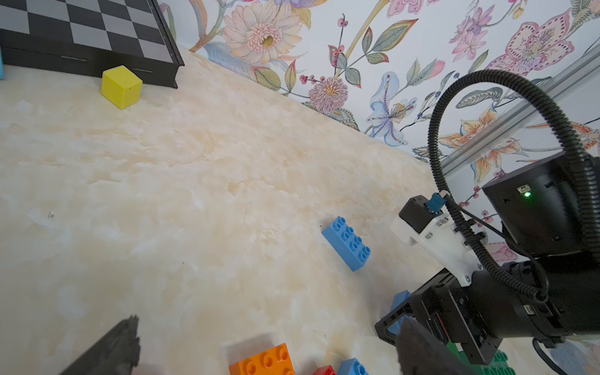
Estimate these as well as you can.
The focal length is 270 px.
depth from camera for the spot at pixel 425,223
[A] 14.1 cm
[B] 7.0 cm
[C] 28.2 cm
[C] 28.2 cm

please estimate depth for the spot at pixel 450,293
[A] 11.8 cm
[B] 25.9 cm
[B] 25.9 cm

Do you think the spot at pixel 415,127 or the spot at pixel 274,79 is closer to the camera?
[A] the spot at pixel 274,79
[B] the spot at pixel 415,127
[A] the spot at pixel 274,79

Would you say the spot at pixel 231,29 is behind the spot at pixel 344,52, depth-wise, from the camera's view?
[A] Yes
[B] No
[B] No

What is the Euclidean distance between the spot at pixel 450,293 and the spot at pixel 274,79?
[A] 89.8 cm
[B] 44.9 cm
[B] 44.9 cm

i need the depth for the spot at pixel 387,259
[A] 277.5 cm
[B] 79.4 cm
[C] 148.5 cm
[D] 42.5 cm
[D] 42.5 cm

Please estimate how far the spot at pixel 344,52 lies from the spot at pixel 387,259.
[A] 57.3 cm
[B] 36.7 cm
[B] 36.7 cm

